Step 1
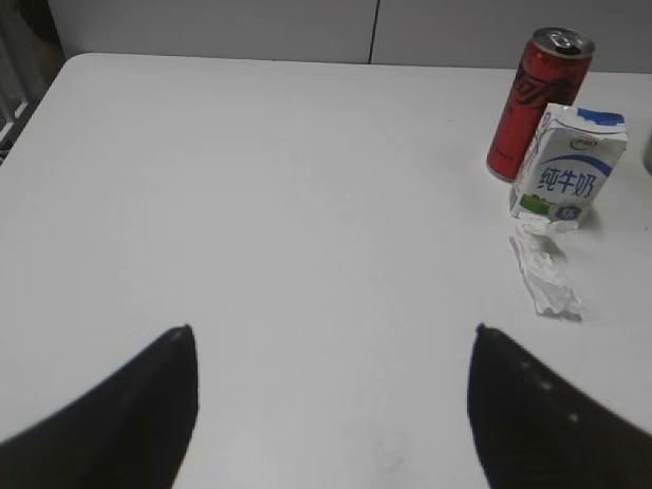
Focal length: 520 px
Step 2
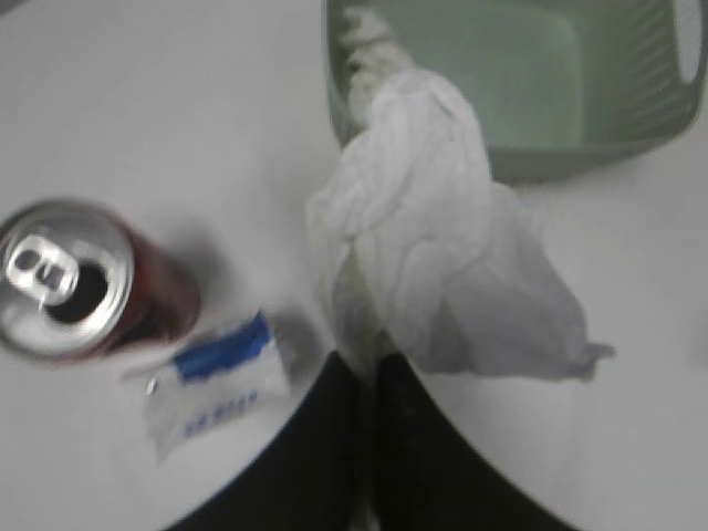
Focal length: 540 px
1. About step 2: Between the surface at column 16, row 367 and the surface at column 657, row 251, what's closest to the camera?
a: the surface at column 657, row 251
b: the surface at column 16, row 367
b
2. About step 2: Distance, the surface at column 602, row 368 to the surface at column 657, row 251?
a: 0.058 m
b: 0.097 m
b
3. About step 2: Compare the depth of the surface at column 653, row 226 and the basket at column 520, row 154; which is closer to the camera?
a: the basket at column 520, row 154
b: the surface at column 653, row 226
a
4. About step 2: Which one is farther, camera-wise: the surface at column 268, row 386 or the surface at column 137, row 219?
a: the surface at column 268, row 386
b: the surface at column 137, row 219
b
